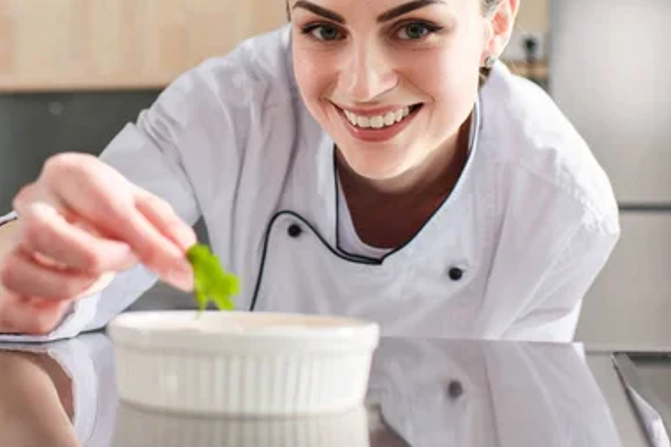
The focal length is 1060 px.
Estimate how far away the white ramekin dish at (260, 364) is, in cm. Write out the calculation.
Opposite edges: (113, 364), (371, 364)
Real size ~ 10.9 cm
Size in the image = 371 - 113 = 258 px
Distance = focal length * real size / size in the image = 1060 * 10.9 / 258 = 44.8 cm
